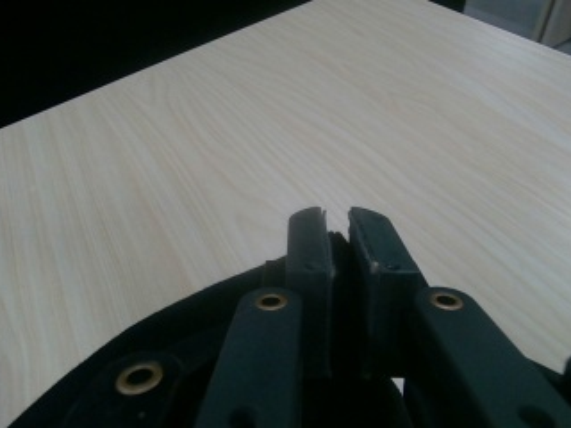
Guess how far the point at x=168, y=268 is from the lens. Maybe 11 inches.
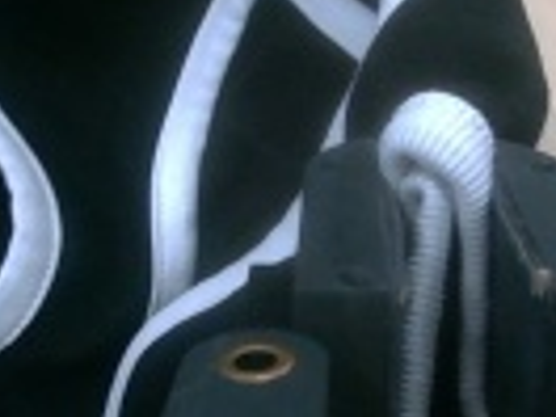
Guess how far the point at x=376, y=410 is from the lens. Maybe 3 inches.
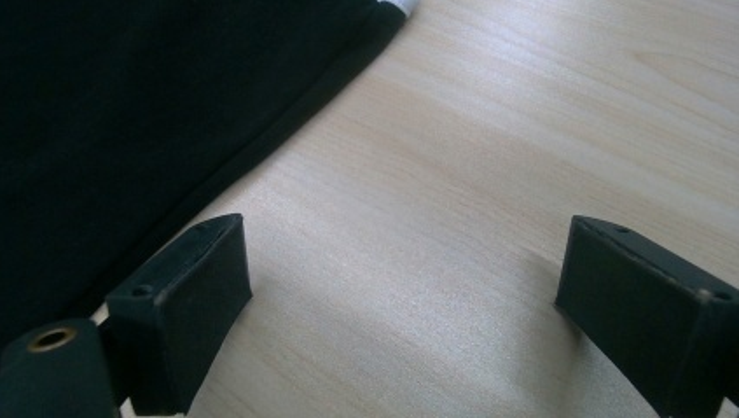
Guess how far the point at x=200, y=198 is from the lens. Maybe 5 inches.
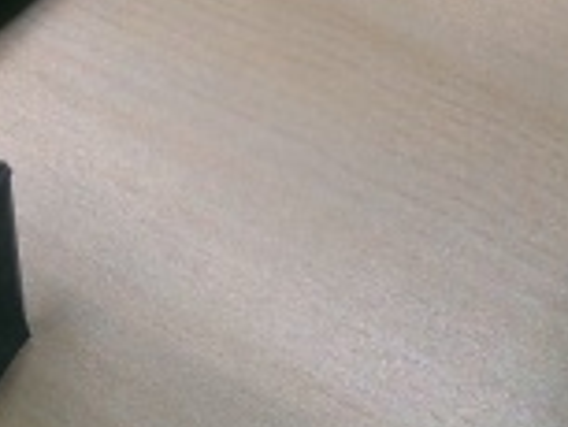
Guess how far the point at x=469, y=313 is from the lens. Maybe 4 inches.
